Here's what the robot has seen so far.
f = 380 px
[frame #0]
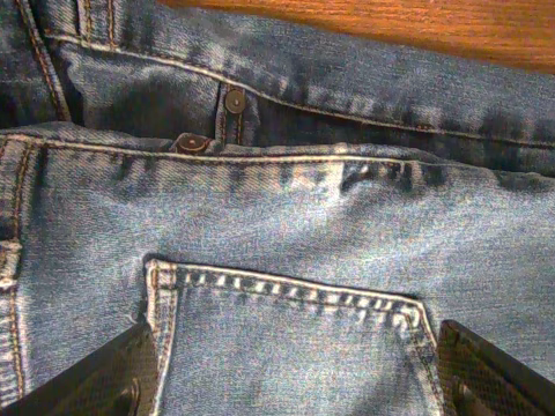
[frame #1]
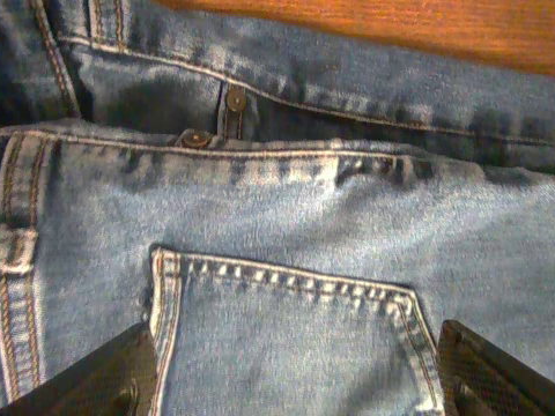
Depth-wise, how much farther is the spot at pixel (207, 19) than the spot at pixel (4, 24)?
It's 0.027 meters deeper.
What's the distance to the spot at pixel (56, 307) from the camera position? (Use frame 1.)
0.143 meters, roughly.
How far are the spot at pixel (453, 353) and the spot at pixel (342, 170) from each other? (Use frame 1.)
I get 0.092 meters.
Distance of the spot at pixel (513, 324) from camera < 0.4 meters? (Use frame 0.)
yes
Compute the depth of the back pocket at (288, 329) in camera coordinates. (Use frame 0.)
I'd say 0.174 meters.
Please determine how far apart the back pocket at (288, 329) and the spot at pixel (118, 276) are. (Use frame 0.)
Roughly 0.078 meters in a straight line.
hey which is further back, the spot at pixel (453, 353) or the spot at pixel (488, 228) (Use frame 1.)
The farther one is the spot at pixel (488, 228).
